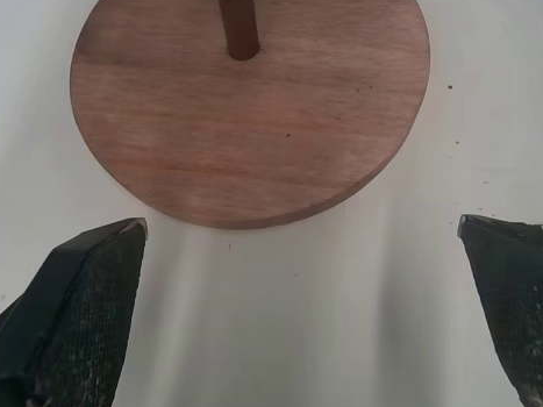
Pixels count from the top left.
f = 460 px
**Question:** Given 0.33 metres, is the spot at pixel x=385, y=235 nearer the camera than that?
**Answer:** yes

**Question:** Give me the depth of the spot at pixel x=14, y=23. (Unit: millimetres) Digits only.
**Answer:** 208

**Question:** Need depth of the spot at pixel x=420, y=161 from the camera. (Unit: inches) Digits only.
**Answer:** 6.6

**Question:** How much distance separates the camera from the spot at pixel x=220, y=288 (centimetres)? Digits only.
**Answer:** 15.6

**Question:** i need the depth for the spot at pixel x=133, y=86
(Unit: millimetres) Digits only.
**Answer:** 178

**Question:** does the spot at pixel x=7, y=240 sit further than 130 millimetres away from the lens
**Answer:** yes

